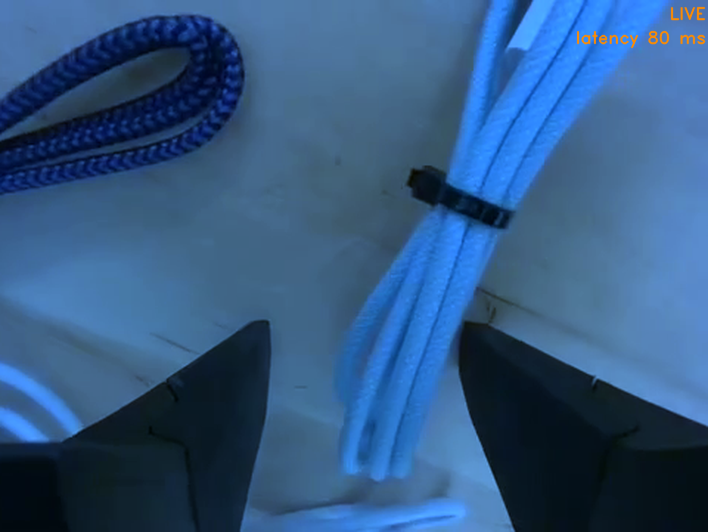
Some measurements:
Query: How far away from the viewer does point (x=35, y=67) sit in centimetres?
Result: 8.6
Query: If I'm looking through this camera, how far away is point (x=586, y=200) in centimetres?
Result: 9.3
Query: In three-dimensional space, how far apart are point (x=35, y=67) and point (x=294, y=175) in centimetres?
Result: 5.2
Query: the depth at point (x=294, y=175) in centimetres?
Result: 9.2
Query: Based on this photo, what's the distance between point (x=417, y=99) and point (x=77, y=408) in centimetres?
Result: 10.0
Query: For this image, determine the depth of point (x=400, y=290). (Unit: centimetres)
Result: 9.4
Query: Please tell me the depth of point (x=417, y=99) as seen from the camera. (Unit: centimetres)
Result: 8.7
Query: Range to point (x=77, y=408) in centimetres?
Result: 10.7
